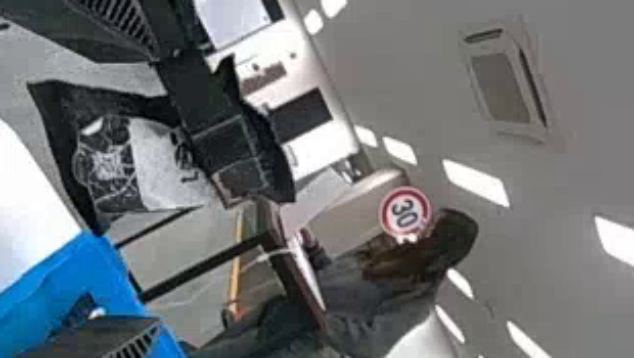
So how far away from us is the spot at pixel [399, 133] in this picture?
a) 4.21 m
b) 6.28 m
b
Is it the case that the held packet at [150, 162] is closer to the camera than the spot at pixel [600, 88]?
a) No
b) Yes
b
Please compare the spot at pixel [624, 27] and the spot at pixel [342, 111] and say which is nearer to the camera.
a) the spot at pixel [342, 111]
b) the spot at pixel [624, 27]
b
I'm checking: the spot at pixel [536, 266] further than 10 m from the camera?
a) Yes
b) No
b
